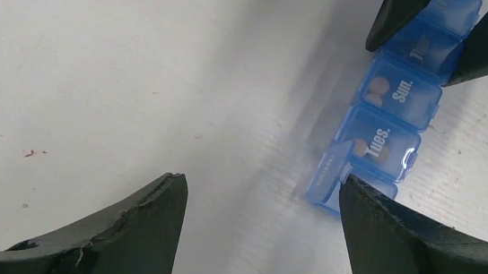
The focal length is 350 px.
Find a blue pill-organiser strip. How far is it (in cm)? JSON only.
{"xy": [374, 146], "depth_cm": 17.4}
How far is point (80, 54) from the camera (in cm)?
19.8
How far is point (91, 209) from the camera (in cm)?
18.6
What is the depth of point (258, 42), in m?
0.203
